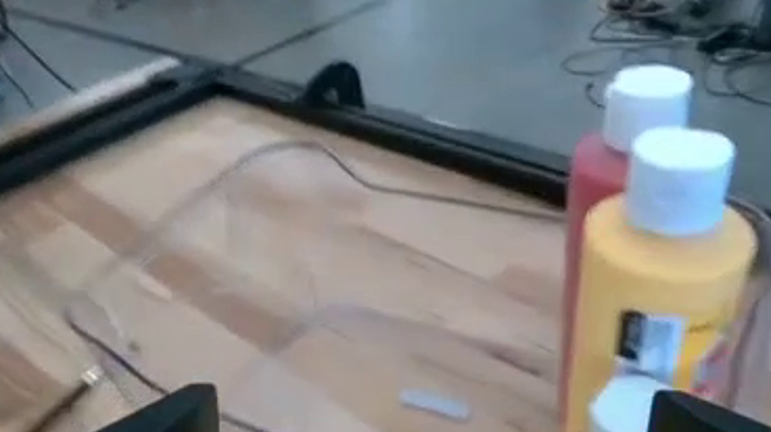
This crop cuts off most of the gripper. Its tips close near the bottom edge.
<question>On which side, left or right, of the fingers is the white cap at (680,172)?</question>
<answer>From what I can see, right.</answer>
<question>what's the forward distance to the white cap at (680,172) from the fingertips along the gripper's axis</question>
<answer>8.9 centimeters from the fingertips.</answer>
